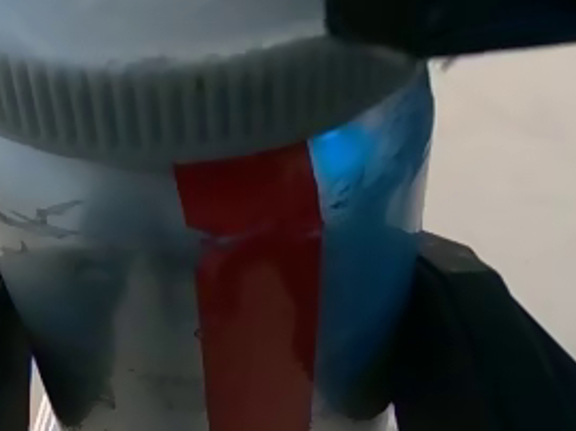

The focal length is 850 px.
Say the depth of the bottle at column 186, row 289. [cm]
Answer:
8.8 centimeters
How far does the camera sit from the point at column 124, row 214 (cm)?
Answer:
8.3 centimeters
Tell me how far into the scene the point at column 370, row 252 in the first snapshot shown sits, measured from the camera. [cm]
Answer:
9.6 centimeters
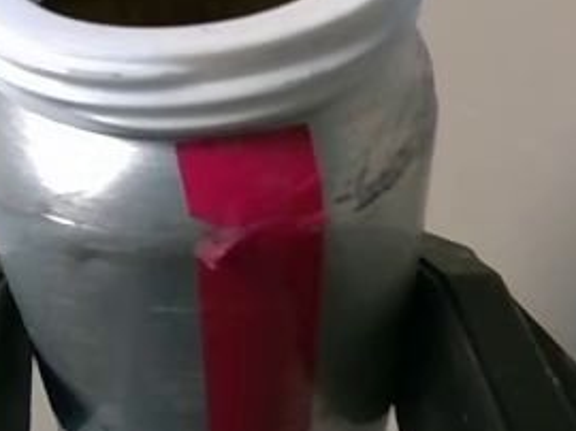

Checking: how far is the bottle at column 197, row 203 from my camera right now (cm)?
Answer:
7.5 centimeters
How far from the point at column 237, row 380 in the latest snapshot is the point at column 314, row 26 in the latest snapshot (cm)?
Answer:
3.8 centimeters
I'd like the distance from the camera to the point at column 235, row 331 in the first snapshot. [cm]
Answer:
9.4 centimeters
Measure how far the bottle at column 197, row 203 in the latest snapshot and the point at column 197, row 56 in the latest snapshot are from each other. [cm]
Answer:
1.3 centimeters
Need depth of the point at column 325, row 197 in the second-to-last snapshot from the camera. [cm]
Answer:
8.6 centimeters
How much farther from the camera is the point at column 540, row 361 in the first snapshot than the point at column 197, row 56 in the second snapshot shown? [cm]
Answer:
3.2 centimeters
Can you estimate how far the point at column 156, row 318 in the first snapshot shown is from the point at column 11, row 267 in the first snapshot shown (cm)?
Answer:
2.0 centimeters
